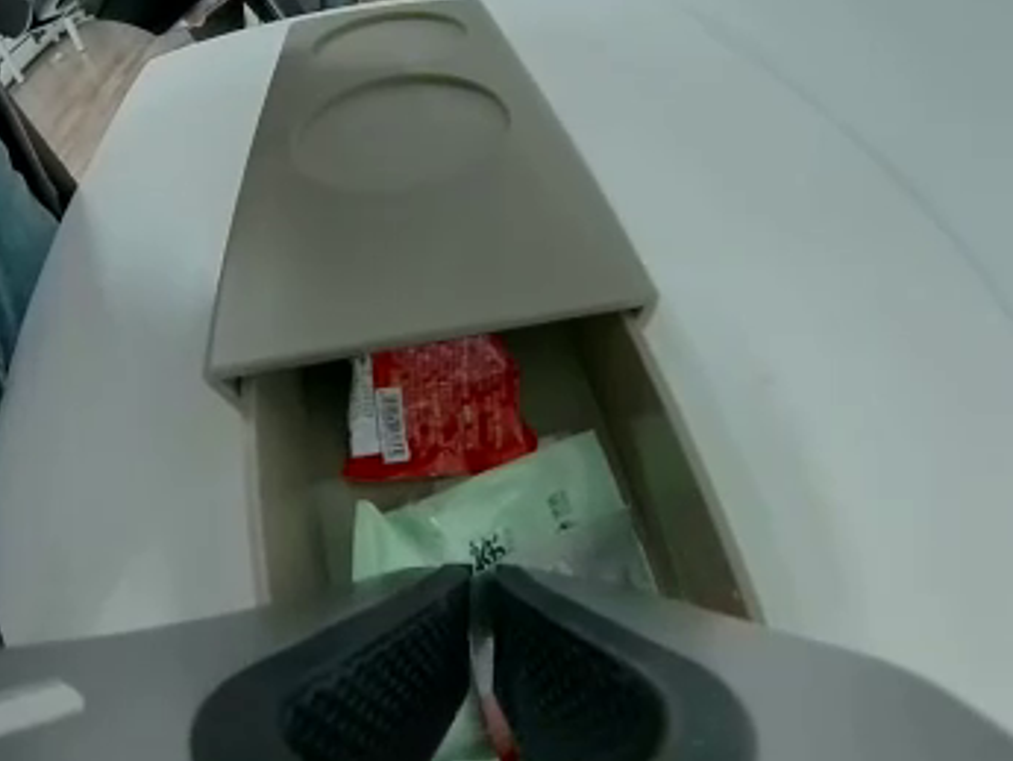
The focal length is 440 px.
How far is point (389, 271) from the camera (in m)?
0.114
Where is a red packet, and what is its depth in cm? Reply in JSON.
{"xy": [438, 406], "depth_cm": 14.4}
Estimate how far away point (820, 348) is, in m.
0.185
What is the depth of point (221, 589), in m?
0.138
